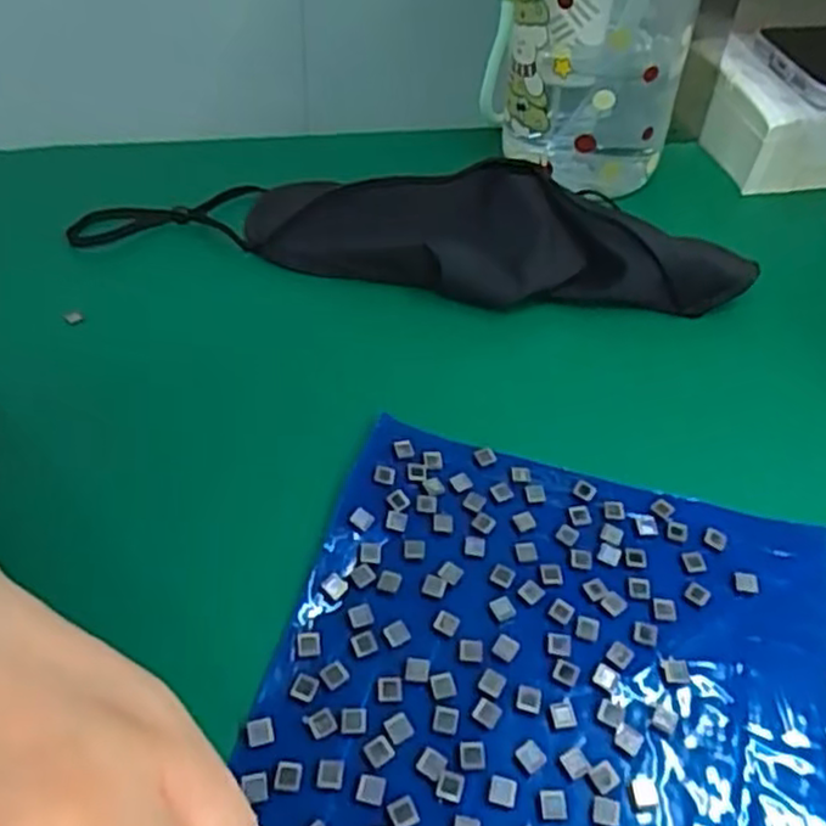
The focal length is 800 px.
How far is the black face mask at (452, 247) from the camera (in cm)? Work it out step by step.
Opposite edges: (65, 234), (757, 264)
Physical size ≈ 30.2 cm
Size in the image = √((757 - 65)² + (264 - 234)²) = 693 px
Depth = focal length · physical size / size in the image = 800 · 30.2 / 693 = 34.9 cm
